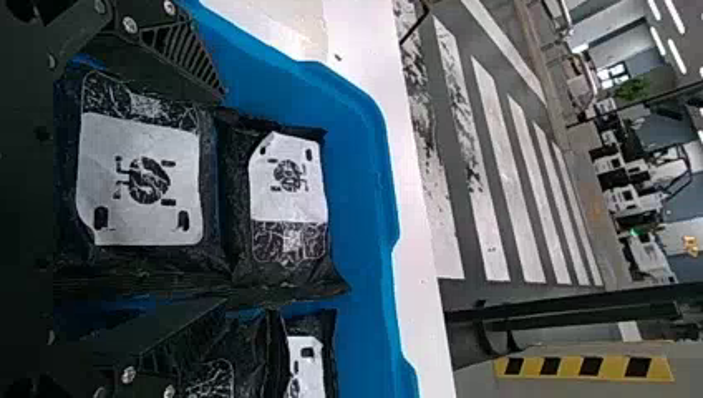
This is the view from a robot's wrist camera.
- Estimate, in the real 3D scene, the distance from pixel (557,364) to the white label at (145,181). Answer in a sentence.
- The actual distance between pixel (557,364) and the white label at (145,181) is close to 2.23 metres.
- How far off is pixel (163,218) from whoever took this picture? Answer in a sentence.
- The distance from the camera to pixel (163,218) comes out to 0.18 metres.
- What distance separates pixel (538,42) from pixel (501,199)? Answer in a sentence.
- The real-world distance between pixel (538,42) and pixel (501,199) is approximately 5.04 metres.
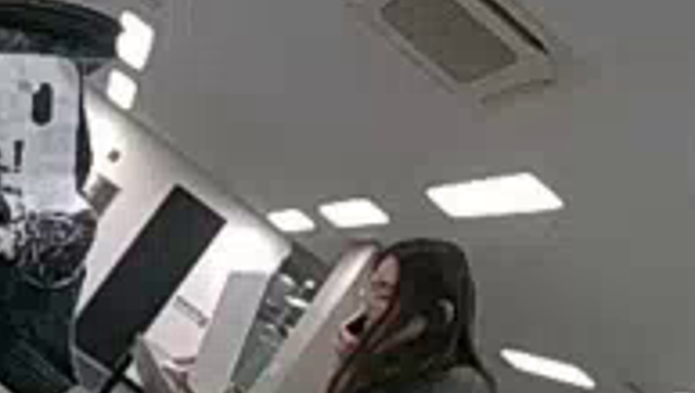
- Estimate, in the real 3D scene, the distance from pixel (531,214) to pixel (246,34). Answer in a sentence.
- The actual distance between pixel (531,214) and pixel (246,34) is close to 1.94 metres.
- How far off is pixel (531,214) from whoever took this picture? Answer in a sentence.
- The distance from the camera to pixel (531,214) comes out to 4.55 metres.
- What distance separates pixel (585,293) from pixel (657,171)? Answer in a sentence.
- The real-world distance between pixel (585,293) and pixel (657,171) is approximately 1.66 metres.
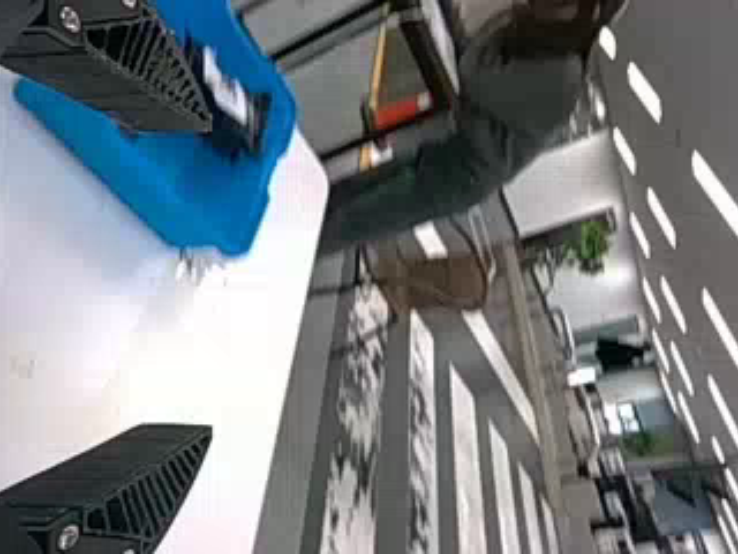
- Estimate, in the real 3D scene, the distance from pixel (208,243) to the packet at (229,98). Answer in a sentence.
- The actual distance between pixel (208,243) and the packet at (229,98) is close to 0.18 metres.
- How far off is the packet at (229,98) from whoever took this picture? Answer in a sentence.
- The distance from the camera to the packet at (229,98) comes out to 0.55 metres.
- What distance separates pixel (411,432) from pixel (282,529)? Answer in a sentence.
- The real-world distance between pixel (411,432) and pixel (282,529) is approximately 1.31 metres.
